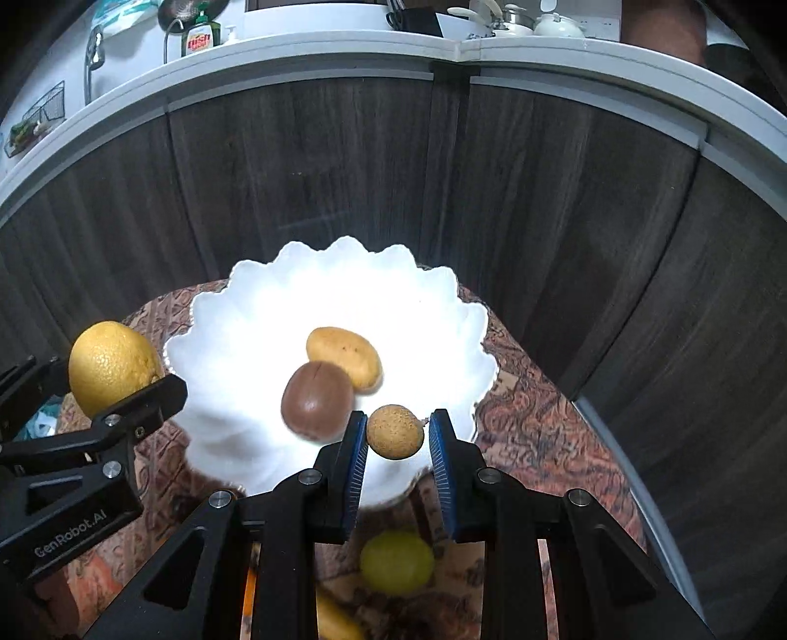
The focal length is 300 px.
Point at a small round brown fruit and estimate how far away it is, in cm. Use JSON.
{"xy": [318, 399], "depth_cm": 20.6}
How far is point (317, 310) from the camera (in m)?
0.320
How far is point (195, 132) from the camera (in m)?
0.275
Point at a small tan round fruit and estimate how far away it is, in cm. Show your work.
Position in the image: (394, 432)
Edge pixels: (395, 404), (395, 459)
Span in the image = 459 - 404 = 55 px
Physical span ≈ 2.1 cm
Distance from the camera = focal length * physical span / span in the image = 300 * 2.1 / 55 = 11.5 cm
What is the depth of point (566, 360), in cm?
33.8
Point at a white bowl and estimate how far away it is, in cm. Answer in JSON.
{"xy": [239, 354], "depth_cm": 27.4}
